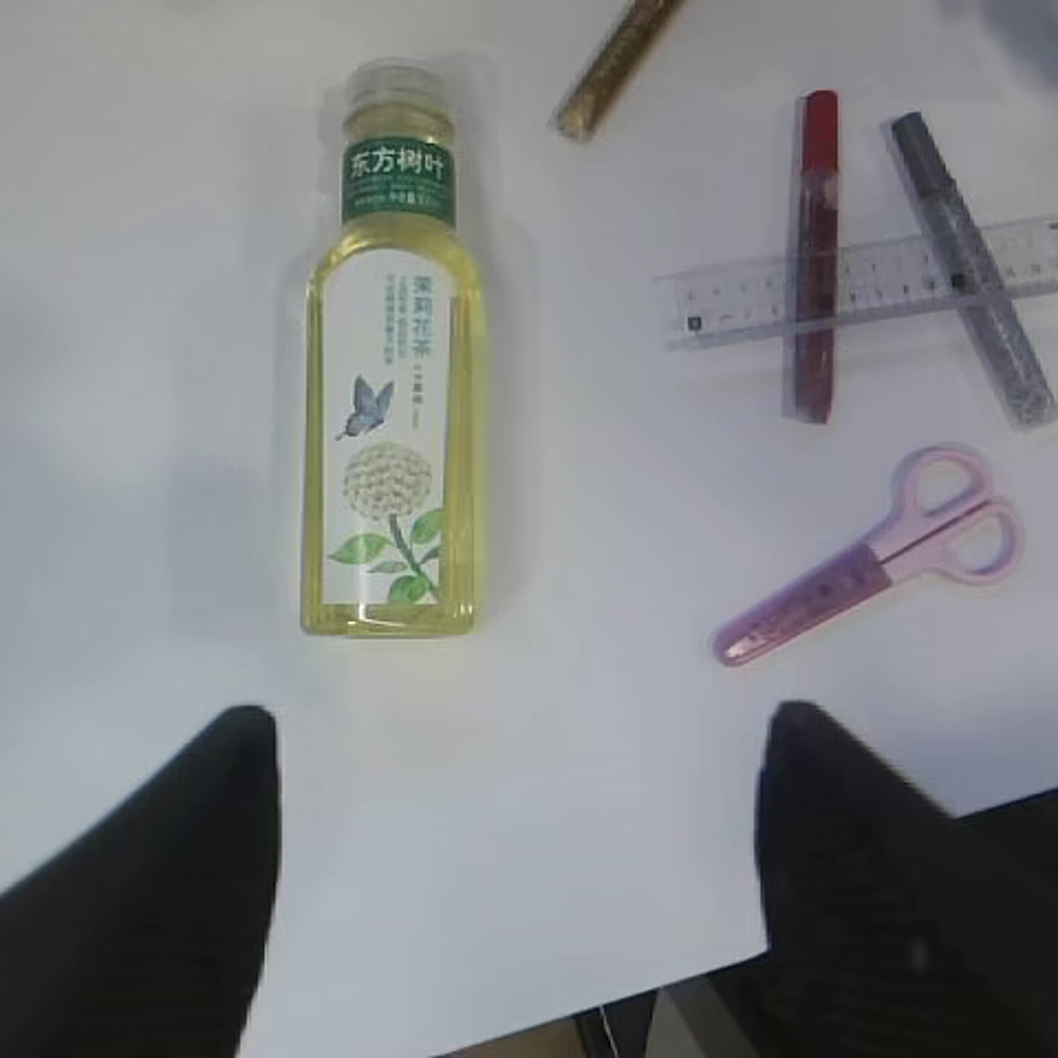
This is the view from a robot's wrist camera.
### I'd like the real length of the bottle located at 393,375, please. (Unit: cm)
20.1 cm

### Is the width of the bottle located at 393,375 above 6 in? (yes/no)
no

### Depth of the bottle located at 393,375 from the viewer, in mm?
355 mm

